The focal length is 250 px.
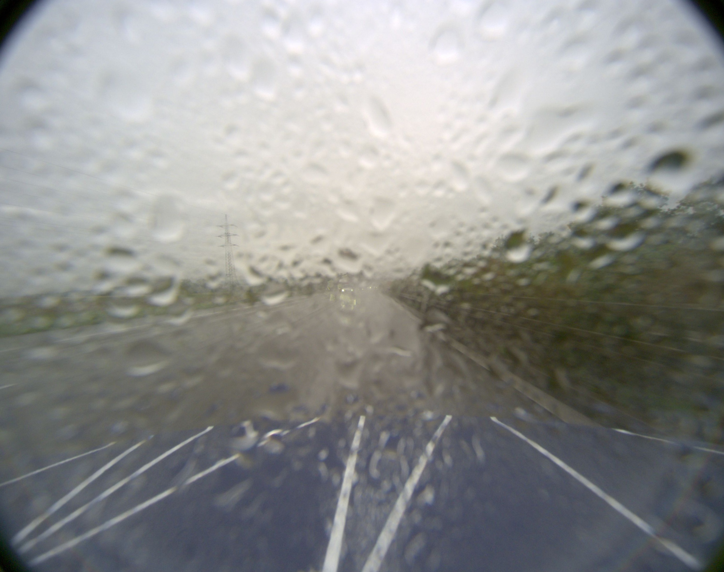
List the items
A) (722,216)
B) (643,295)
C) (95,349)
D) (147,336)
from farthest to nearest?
(722,216) > (147,336) > (95,349) > (643,295)

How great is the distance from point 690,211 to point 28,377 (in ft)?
142

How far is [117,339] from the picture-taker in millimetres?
9096

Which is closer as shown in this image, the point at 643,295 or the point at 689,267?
the point at 689,267

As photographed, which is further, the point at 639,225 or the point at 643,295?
the point at 639,225

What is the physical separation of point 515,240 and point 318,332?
5647 centimetres

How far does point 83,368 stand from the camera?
5.69 m

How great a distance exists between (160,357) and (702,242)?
139ft

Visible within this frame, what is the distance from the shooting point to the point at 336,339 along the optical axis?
26.2ft

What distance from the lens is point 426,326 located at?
394 inches

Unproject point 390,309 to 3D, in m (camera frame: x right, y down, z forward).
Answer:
(1.47, 1.14, 13.74)

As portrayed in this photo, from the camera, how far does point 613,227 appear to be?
29.1m

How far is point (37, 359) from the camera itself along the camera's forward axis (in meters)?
6.57

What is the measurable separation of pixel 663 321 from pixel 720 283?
2.34 ft

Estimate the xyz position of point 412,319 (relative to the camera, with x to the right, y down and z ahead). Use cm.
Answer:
(229, 142, 1195)

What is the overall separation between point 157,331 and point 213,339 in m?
3.99

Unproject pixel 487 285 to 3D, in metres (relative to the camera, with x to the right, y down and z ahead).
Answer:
(4.16, -0.10, 8.50)

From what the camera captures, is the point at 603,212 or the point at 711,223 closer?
the point at 711,223

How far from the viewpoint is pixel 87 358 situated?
6.47 metres

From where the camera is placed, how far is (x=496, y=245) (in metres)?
61.5

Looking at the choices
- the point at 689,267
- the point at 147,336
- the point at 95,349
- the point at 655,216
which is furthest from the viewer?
the point at 655,216

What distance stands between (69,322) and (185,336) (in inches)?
370

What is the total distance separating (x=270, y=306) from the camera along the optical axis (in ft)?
74.3
